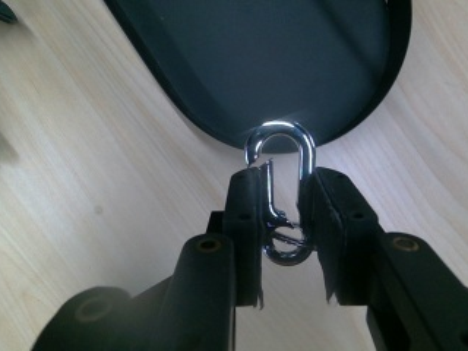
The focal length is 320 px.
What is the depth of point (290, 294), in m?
0.22
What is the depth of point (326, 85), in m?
0.21
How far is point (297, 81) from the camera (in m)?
0.21
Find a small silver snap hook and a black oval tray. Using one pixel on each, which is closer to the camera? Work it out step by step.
Small silver snap hook: pixel (281, 190), depth ~ 21.8 cm
Black oval tray: pixel (388, 81), depth ~ 19.3 cm
Depths: 19.3 < 21.8
Closer: black oval tray
